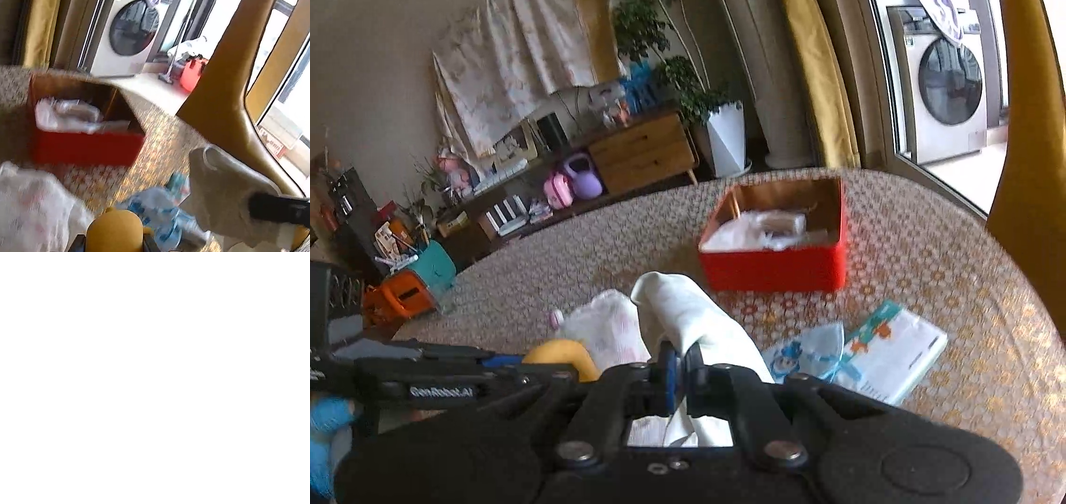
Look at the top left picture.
From where the picture was taken, the spot at pixel <146, 78> is about 242 centimetres away.
From where the picture was taken, the soft yellow toy near <116, 243> is about 13 centimetres away.
From where the picture was taken, the spot at pixel <293, 55> is about 94 centimetres away.
